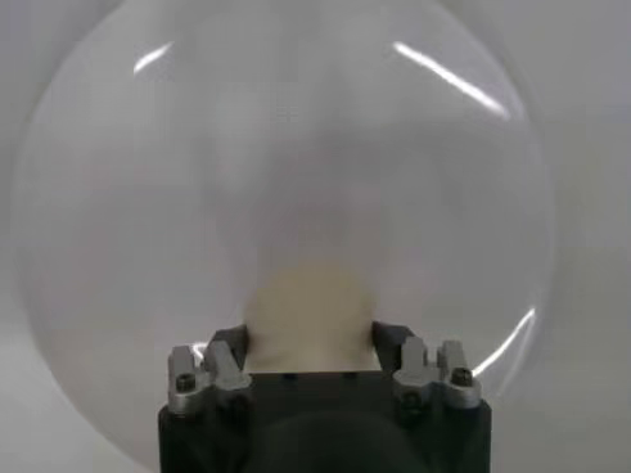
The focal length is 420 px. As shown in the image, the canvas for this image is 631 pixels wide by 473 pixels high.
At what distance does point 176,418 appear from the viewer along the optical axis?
0.139m

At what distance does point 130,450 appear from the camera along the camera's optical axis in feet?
0.800

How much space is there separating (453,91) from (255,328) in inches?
7.32

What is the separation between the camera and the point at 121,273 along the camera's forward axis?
9.85 inches

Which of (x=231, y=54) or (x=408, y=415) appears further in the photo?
(x=231, y=54)

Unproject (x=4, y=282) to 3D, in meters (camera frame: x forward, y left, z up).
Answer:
(0.252, 0.192, -0.028)

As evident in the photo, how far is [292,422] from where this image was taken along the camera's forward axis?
0.424 feet

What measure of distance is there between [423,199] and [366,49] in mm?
100

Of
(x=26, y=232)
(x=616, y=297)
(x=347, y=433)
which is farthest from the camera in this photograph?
(x=616, y=297)

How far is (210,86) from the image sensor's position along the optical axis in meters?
0.259

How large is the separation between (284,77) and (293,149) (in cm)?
4.5

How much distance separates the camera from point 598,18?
293mm

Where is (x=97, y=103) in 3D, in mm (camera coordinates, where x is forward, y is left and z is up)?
(243, 128, 78)

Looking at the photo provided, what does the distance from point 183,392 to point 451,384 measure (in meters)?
0.096

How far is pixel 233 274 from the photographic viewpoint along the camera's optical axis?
0.260 metres

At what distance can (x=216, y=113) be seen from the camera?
26.1cm

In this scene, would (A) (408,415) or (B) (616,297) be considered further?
(B) (616,297)

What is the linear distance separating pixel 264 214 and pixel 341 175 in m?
0.054

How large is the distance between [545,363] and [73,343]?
11.59 inches

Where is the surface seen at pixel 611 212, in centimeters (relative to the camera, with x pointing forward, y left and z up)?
(28.6, -19.6, 1.6)

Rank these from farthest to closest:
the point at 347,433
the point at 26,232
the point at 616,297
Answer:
1. the point at 616,297
2. the point at 26,232
3. the point at 347,433

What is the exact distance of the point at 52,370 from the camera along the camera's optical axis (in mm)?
242

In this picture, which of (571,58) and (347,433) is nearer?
(347,433)
